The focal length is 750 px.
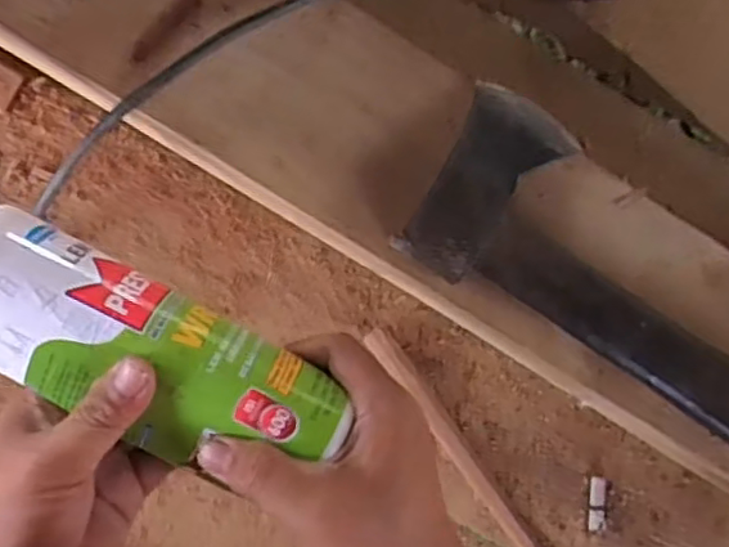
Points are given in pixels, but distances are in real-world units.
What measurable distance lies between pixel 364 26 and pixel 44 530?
1.070 feet

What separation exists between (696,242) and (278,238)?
0.273 meters

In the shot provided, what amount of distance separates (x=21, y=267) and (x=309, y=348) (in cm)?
12.8

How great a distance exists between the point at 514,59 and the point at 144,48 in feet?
0.863

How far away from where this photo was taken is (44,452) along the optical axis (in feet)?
0.988

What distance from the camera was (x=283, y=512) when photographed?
0.298m

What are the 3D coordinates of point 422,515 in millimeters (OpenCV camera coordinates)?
(25, 106, 318)

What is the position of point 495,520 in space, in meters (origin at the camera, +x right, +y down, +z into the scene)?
(0.092, 0.174, 0.513)

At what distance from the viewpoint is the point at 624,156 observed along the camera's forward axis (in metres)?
0.590

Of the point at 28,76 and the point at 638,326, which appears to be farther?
the point at 28,76

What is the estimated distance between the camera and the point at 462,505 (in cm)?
52.2

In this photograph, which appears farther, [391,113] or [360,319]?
[360,319]

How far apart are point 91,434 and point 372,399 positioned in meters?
0.119

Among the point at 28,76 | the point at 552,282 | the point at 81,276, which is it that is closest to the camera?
the point at 81,276

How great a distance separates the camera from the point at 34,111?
517mm

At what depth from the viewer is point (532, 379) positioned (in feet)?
1.754

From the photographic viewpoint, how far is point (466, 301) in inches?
17.75

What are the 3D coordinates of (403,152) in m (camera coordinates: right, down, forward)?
(0.023, -0.071, 0.453)

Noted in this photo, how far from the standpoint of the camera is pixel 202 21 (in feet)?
1.482

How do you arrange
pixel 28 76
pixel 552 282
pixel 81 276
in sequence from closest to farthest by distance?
pixel 81 276, pixel 552 282, pixel 28 76

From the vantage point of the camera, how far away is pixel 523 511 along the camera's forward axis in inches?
20.62

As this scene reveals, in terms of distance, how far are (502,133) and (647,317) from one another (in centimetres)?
13.7

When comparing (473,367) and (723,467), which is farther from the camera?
(473,367)
